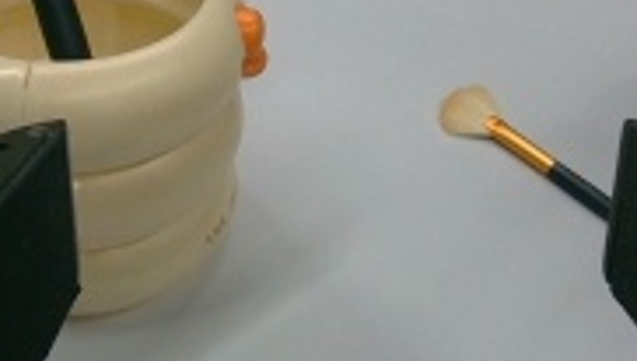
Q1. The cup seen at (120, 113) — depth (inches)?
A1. Around 7.3 in.

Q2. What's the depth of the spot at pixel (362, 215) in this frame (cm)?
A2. I'd estimate 29.7 cm.

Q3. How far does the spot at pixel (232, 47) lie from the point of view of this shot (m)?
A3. It's roughly 0.209 m from the lens.

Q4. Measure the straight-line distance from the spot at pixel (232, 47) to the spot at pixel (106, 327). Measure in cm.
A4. Around 10.3 cm, point to point.

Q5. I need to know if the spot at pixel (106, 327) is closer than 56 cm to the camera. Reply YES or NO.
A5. YES.

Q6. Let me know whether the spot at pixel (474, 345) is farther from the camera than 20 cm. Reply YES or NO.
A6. YES.

